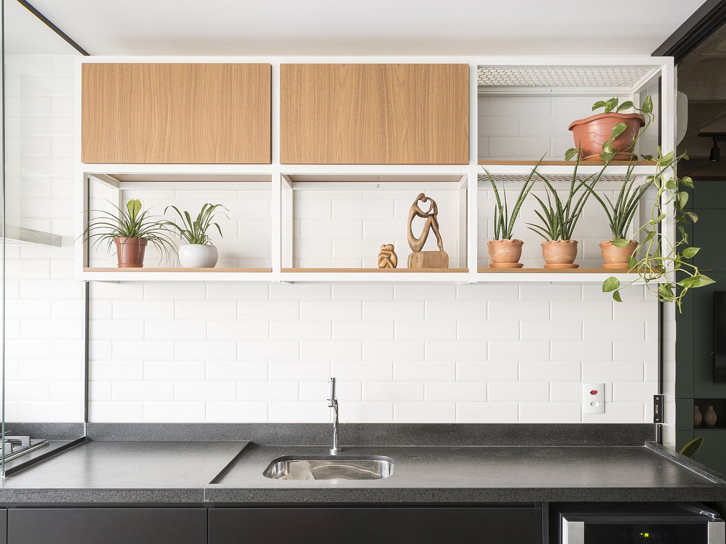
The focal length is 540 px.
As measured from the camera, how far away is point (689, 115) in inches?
91.5

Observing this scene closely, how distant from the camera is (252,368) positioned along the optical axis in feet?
7.20

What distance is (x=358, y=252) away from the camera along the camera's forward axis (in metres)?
2.20

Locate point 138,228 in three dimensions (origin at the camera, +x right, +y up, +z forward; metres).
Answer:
(-0.83, 0.16, 2.02)

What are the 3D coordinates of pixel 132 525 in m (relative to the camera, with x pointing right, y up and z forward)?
(-0.68, -0.75, 1.60)

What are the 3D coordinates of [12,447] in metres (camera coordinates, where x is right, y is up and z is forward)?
(-1.20, -0.60, 1.87)

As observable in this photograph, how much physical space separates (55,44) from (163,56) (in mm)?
375

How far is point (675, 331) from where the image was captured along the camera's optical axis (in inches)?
82.5

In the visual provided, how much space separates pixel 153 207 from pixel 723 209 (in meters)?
3.15

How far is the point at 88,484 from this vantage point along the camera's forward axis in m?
1.64

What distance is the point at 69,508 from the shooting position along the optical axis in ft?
5.28

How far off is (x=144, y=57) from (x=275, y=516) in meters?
1.62

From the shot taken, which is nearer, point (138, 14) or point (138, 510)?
point (138, 510)

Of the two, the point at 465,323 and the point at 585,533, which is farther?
the point at 465,323

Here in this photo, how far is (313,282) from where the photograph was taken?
6.82 feet

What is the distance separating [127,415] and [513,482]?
1.53 metres

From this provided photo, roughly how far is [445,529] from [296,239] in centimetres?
121

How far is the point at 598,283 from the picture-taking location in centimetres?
206

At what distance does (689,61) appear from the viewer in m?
2.06

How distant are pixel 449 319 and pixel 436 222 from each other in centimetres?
43
